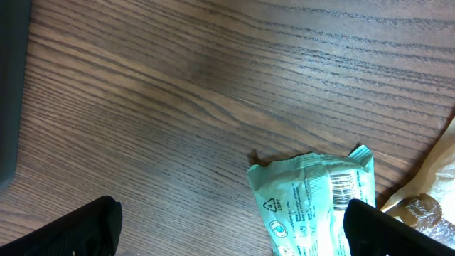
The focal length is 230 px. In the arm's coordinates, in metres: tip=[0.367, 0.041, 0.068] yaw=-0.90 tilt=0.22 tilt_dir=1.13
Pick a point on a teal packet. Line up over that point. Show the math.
Teal packet: pixel (306, 187)
Going straight down, the gripper lands at: (236, 149)
Gap right in the picture ~ 0.046 m
Gap up in the picture ~ -0.016 m
Picture right, in the arm's axes = (cos(yaw), sin(yaw)) = (cos(-0.90), sin(-0.90)) = (0.622, -0.783)
Picture up, in the arm's axes = (-sin(yaw), cos(yaw)) = (0.783, 0.622)
Move = gap right * picture right + gap up * picture up = 0.046 * (0.622, -0.783) + (-0.016) * (0.783, 0.622) = (0.016, -0.046) m
New position = tip + move = (0.367, 0.041) + (0.016, -0.046) = (0.383, -0.005) m
Length of the move = sqrt(0.016**2 + (-0.046)**2) = 0.049 m
Already lined up (within 0.02 m)? 0.049 >= 0.02, so no
